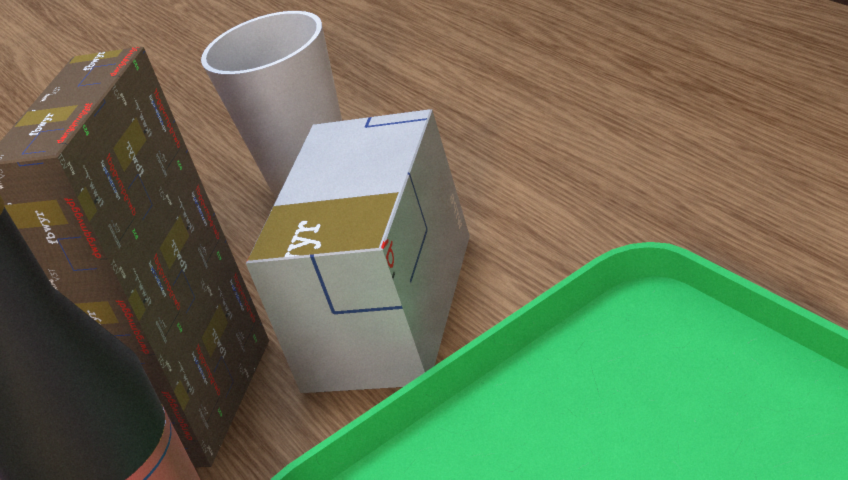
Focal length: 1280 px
Input: Along the viewing direction, how far away is the box at pixel x=362, y=253? Use cm.
Output: around 57.1 centimetres
Input: Now find how far the spot at pixel x=258, y=88 is from the cup at pixel x=274, y=89. Use cm.
Output: around 0.9 centimetres
Input: distance camera the spot at pixel x=809, y=217
Use cm.
Output: around 64.2 centimetres
Input: Can you tell how far the cup at pixel x=274, y=89 is from the camera? Use cm.
Output: around 72.3 centimetres
Input: Can you tell how far the spot at pixel x=258, y=88 is from the camera? Use cm.
Output: around 72.2 centimetres
Input: Determine the distance from the box at pixel x=362, y=253 to the spot at pixel x=809, y=217. Use cm.
Output: around 23.2 centimetres
